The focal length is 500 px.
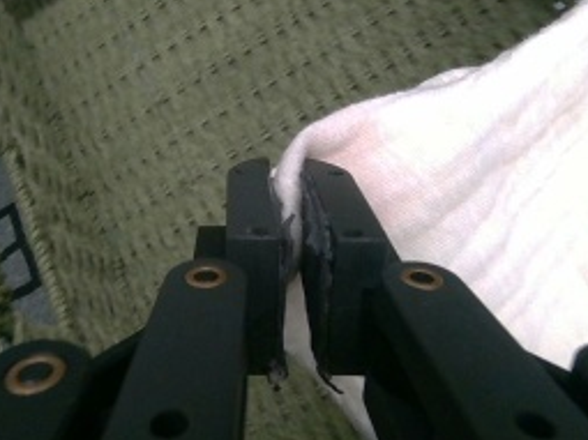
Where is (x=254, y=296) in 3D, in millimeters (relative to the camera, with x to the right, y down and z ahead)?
(-7, 13, 85)

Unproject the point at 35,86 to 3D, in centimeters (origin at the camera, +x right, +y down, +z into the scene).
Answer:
(-14.6, -7.6, 26.8)

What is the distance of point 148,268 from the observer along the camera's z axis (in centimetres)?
24.6

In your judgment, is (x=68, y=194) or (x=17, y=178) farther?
(x=68, y=194)

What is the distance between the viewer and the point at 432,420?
0.060 meters

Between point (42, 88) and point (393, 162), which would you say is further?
point (42, 88)

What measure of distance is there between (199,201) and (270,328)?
0.173 metres

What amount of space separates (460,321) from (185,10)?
0.860ft

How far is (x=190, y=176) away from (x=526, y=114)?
0.508 feet

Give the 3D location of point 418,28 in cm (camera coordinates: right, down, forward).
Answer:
(6.2, -9.7, 25.7)

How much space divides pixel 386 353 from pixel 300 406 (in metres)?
0.157

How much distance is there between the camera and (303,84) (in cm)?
25.8

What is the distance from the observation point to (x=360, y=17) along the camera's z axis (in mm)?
263

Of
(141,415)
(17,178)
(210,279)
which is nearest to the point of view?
(141,415)

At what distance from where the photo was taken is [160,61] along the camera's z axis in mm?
273

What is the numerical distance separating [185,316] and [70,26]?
281mm

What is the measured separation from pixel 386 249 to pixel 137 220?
19.5 centimetres

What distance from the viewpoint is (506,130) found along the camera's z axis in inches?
6.70

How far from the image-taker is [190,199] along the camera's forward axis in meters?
0.251

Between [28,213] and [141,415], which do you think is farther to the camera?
[28,213]

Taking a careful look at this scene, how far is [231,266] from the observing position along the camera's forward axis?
8.0 centimetres

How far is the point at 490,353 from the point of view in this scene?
0.063 metres

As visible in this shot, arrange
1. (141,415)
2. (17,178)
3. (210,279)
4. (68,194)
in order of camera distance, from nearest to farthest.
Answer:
1. (141,415)
2. (210,279)
3. (17,178)
4. (68,194)
